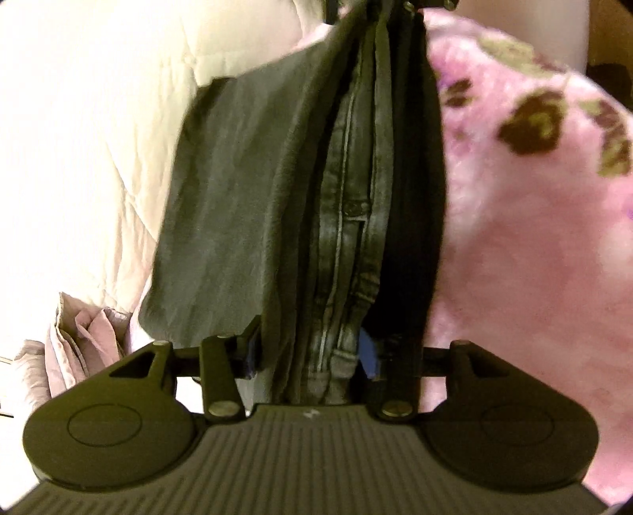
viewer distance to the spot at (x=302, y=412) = 6.3cm
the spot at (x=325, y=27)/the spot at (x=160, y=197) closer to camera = The spot at (x=325, y=27)
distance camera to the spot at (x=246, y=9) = 28.7cm
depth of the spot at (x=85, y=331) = 49.0cm
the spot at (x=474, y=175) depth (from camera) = 16.3cm
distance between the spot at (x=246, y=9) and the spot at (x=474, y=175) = 36.6cm
